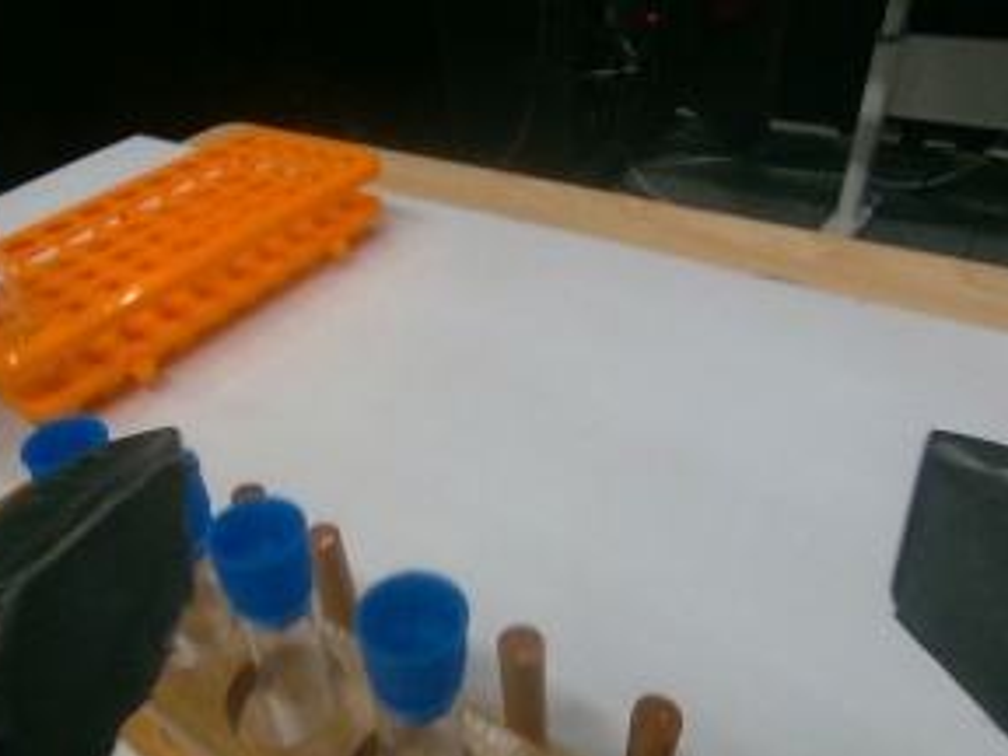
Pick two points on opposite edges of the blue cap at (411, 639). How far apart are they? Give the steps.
True size ≈ 2.1 cm
Endpoints: (411, 572), (411, 722)
Size in the image = 722 − 572 = 150 px
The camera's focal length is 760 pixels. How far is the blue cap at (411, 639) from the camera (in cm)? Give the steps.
Depth = focal length × true size ÷ size in the image = 760 × 2.1 ÷ 150 = 10.6 cm
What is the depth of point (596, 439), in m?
0.316
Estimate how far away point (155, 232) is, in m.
0.399
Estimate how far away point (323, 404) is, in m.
0.352
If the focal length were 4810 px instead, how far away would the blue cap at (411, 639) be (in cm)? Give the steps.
Depth = focal length × true size ÷ size in the image = 4810 × 2.1 ÷ 150 = 67.3 cm
